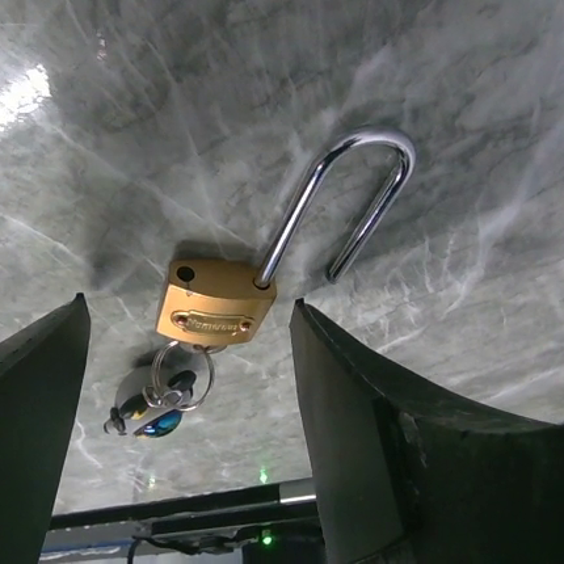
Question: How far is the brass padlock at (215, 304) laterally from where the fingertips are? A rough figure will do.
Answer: Best guess: 8 mm to the right.

